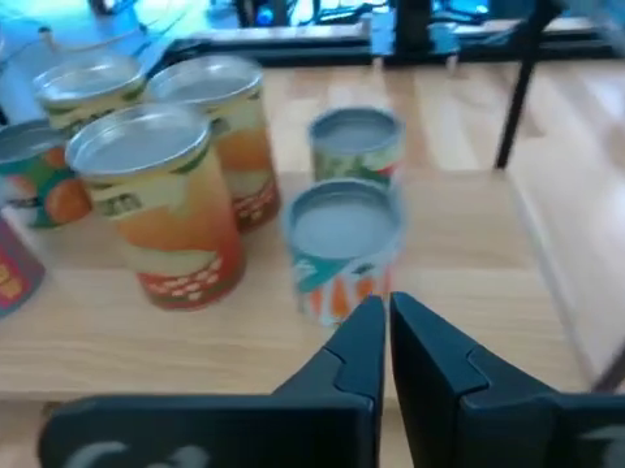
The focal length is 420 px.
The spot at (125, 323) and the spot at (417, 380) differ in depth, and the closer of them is the spot at (417, 380).
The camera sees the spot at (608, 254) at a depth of 312 millimetres.
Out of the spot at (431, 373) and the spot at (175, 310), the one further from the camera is the spot at (175, 310).
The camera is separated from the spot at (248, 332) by 241 millimetres.
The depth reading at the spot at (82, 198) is 328 millimetres.
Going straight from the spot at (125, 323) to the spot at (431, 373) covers 229 millimetres.
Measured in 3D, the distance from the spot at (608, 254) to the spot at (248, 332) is 281 millimetres.
